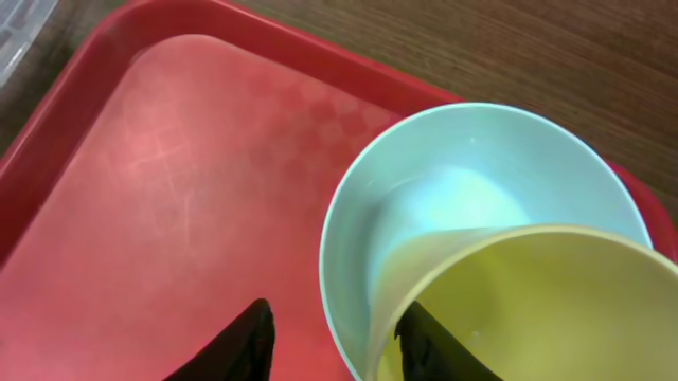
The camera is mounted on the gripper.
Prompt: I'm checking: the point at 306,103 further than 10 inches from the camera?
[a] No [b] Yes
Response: a

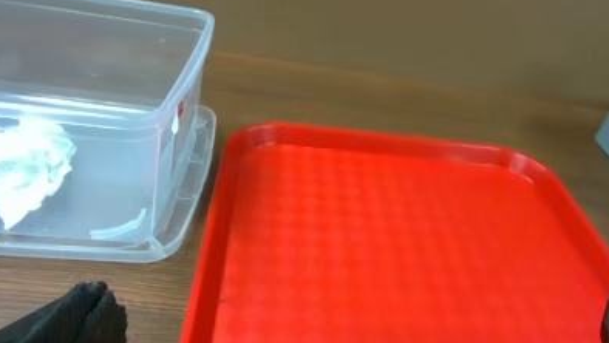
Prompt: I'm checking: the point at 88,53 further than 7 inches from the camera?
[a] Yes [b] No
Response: a

